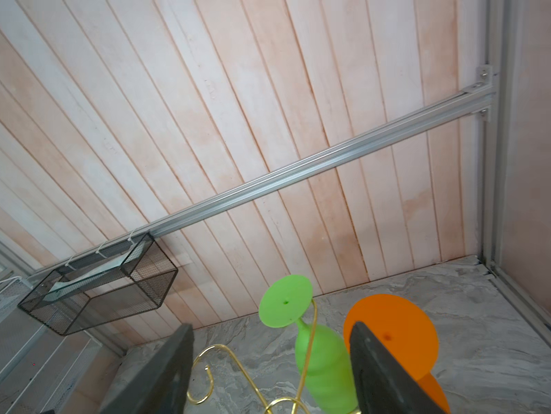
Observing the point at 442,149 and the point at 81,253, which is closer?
the point at 442,149

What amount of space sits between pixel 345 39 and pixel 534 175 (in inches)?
15.64

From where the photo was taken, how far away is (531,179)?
0.420 metres

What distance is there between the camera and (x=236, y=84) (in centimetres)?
44.4

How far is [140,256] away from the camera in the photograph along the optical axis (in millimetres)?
519

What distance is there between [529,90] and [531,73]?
0.024 m

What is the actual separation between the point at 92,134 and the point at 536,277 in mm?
982

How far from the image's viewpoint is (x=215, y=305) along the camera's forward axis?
74.6cm

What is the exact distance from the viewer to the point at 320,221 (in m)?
0.587

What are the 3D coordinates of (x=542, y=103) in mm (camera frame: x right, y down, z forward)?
(405, -147, 358)

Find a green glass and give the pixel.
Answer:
(321, 362)

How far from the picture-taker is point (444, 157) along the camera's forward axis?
1.619 feet

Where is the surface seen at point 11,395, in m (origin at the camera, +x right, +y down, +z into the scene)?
(-0.621, 0.417, 0.532)

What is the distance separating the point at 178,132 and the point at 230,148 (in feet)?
0.379

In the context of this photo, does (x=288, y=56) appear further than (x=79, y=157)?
No

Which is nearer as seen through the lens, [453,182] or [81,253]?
[453,182]

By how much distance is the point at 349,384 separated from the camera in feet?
1.015

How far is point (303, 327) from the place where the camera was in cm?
30.6

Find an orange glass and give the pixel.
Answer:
[392, 330]
